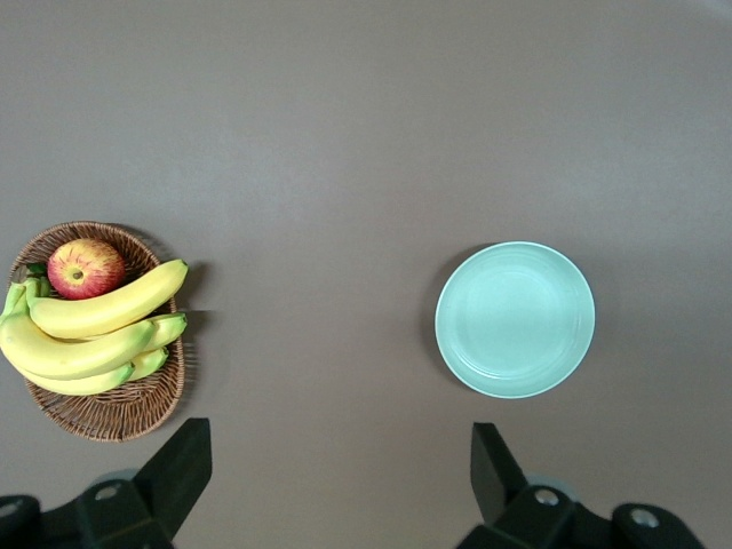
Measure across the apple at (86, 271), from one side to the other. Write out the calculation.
Physical size ≈ 6.7 cm
Edge pixels: (79, 239), (93, 296)
Size in the image = sqrt((93 - 79)^2 + (296 - 239)^2) = 59 px
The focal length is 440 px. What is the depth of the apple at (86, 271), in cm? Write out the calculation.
Distance = focal length * physical size / size in the image = 440 * 6.7 / 59 = 50.0 cm
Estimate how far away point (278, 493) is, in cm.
60.1
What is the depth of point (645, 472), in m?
0.595
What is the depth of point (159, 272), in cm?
49.3
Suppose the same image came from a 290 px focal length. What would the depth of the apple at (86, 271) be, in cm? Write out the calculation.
Distance = focal length * physical size / size in the image = 290 * 6.7 / 59 = 32.9 cm
